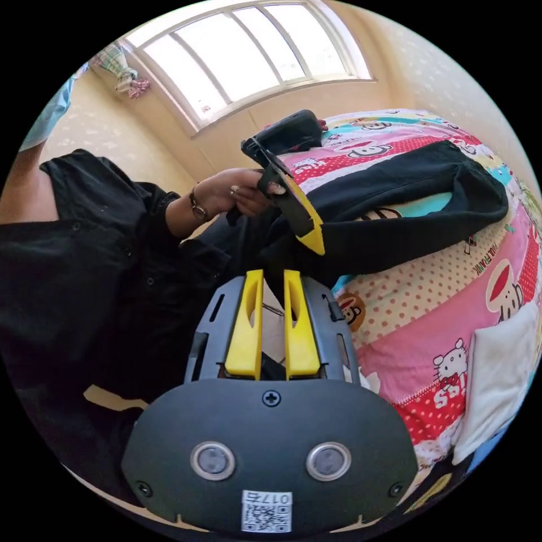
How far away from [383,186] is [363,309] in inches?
10.19

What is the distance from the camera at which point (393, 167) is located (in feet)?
0.81

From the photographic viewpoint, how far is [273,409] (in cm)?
4.0

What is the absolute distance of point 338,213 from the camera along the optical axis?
0.27 metres

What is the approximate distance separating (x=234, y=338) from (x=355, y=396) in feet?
0.19

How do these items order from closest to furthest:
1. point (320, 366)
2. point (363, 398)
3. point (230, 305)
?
point (363, 398) < point (320, 366) < point (230, 305)

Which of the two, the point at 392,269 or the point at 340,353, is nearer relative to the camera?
the point at 340,353

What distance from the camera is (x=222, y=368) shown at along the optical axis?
0.06 meters

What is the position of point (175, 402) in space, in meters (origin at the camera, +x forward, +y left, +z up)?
(0.039, 0.034, -0.045)

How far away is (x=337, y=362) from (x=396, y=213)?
315 millimetres

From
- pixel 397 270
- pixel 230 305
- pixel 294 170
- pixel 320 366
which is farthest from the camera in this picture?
pixel 294 170

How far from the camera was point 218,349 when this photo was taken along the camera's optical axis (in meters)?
0.07

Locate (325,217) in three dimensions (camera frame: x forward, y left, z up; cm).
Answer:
(27.4, -10.3, 11.4)

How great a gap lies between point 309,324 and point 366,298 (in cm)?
18.7

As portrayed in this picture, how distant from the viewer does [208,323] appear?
7.7 centimetres

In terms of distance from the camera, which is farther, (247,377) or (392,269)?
(392,269)

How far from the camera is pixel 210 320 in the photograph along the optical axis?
0.08 meters

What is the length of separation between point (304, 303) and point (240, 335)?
0.04 m

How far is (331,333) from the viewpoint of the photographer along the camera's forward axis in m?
0.07

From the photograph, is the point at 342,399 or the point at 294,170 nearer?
the point at 342,399

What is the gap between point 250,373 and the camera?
0.190 feet

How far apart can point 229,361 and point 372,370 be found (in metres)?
0.22

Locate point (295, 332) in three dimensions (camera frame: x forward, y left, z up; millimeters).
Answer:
(73, -12, -27)
